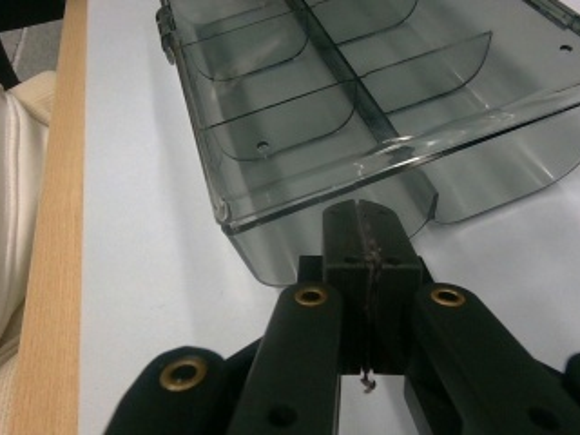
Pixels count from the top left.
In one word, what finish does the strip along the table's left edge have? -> Wooden
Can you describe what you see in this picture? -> A clear grey plastic box with divided compartments sits on a white table with a wood-coloured edge, with black gripper jaws in front of it.
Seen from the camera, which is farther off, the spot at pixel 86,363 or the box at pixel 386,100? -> The box at pixel 386,100.
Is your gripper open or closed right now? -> It looks closed.
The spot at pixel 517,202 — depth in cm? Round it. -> About 14 cm.
